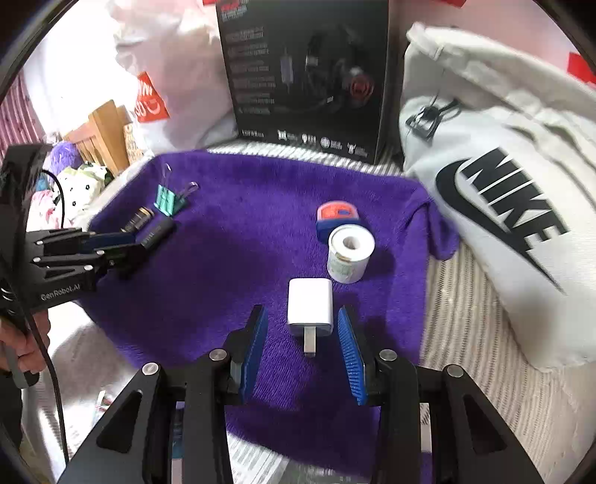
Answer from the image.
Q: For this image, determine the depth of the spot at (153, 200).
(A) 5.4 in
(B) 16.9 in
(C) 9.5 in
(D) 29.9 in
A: C
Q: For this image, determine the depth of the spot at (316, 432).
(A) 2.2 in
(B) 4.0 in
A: B
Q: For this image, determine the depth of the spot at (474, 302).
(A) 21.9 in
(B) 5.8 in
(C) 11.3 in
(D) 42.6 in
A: B
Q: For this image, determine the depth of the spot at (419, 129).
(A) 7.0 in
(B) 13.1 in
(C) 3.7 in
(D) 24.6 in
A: A
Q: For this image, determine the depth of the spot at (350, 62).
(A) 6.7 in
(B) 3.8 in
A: A
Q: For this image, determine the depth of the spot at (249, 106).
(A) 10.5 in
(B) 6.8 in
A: A
